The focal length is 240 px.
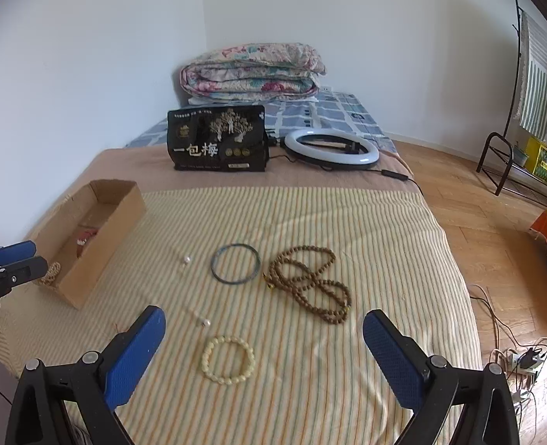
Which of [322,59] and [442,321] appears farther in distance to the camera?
[322,59]

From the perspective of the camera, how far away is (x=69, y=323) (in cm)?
23.7

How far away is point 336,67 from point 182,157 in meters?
1.379

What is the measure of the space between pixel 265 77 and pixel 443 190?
1142mm

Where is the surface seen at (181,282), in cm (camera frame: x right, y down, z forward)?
(-12.7, 8.2, 30.6)

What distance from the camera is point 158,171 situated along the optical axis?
0.557 metres

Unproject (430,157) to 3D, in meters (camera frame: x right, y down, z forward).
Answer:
(1.150, -0.495, 1.436)

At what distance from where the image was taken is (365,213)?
1.330ft

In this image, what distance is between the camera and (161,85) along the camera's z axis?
3.158 ft

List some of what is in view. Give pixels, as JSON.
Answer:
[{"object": "cream bead bracelet", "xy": [228, 360]}]

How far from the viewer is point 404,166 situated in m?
0.585

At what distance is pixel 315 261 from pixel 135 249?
289mm

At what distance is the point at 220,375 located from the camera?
21.4 cm

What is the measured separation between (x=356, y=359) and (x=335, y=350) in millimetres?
28

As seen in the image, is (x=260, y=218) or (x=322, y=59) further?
(x=322, y=59)

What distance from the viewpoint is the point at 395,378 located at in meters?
0.066

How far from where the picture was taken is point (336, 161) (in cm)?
50.7

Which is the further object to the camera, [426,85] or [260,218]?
[426,85]
